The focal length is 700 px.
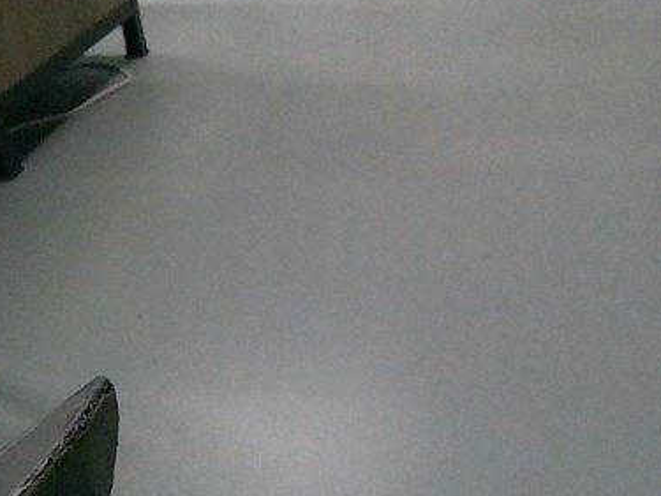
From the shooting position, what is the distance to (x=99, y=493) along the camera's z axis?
0.302 feet

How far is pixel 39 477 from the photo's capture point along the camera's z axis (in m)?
0.078

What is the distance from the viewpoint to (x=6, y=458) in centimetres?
7.8

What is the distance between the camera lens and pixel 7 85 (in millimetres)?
1222
